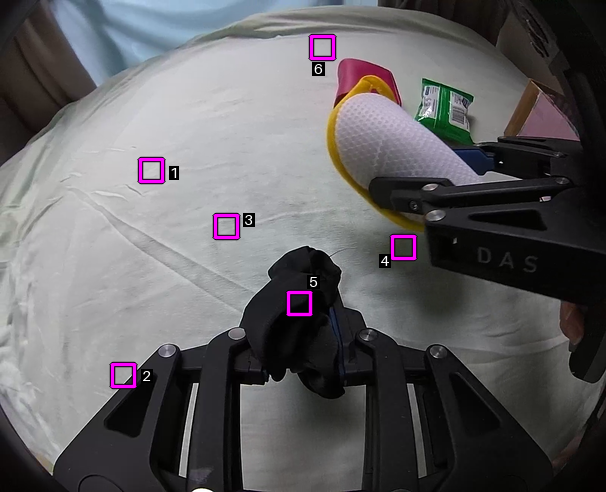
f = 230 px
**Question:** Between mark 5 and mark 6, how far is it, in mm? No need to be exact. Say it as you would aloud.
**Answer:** Four hundred sixty-four millimetres

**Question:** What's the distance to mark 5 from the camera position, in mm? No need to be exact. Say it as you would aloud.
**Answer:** Eighty-six millimetres

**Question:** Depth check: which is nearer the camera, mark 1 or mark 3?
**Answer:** Mark 3

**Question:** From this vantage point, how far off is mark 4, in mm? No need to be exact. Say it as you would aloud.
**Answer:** One hundred fifty-two millimetres

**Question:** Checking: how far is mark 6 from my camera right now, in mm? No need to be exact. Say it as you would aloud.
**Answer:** Three hundred thirty-six millimetres

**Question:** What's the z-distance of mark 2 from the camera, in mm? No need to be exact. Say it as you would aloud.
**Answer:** One hundred eighteen millimetres

